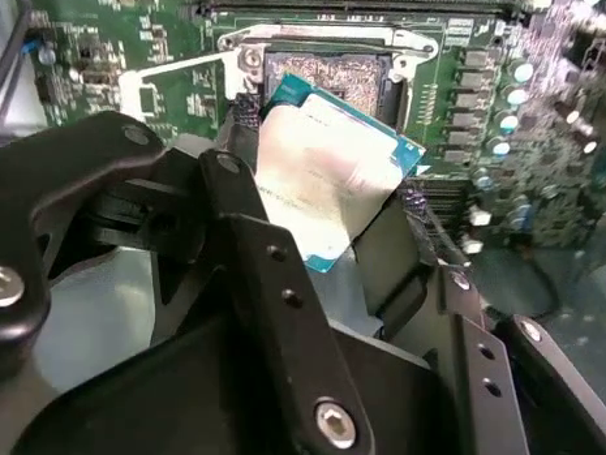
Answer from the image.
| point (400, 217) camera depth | 5.6 in |
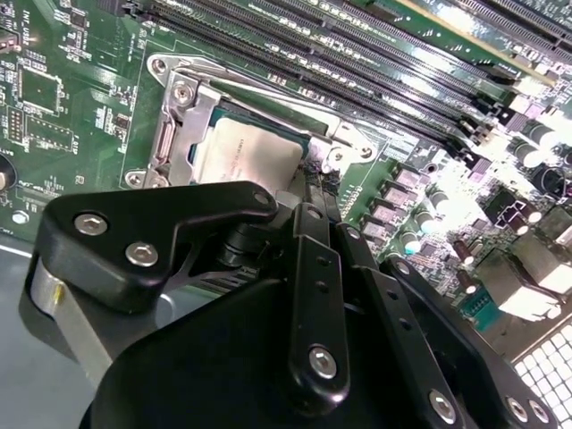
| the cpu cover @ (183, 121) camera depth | 5.8 in |
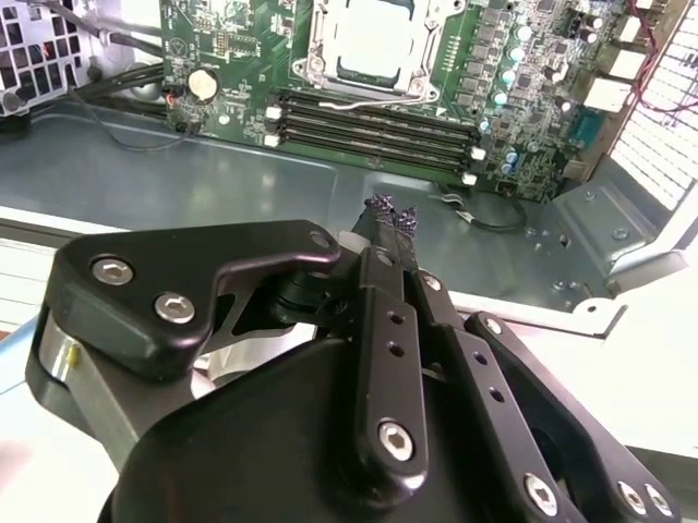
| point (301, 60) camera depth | 11.6 in |
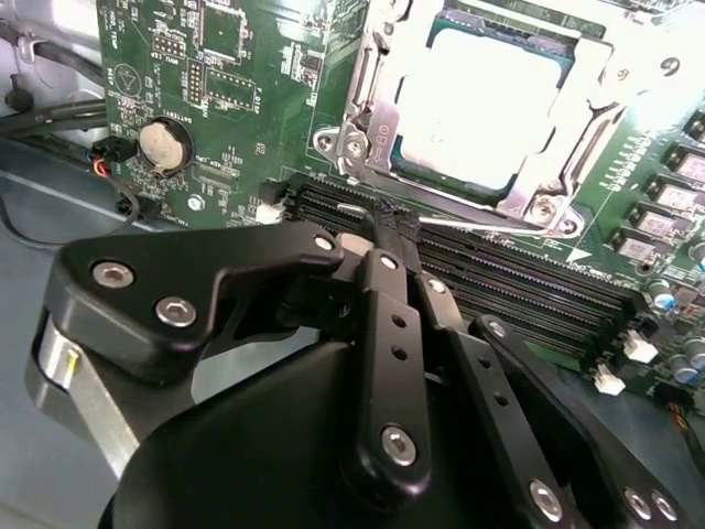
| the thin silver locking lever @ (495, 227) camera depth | 6.4 in |
